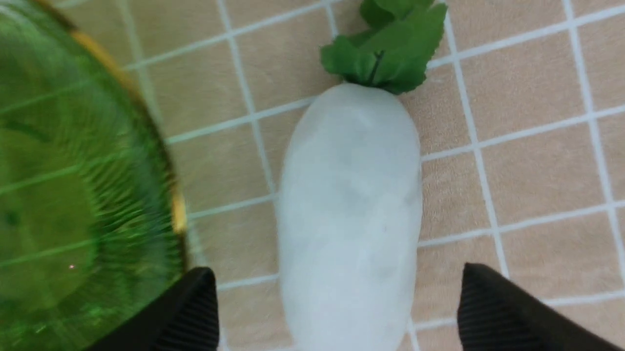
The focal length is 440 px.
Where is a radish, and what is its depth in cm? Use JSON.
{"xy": [350, 198], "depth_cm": 14.5}
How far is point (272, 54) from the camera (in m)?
0.19
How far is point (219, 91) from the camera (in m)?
0.20
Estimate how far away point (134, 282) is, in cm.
22.1
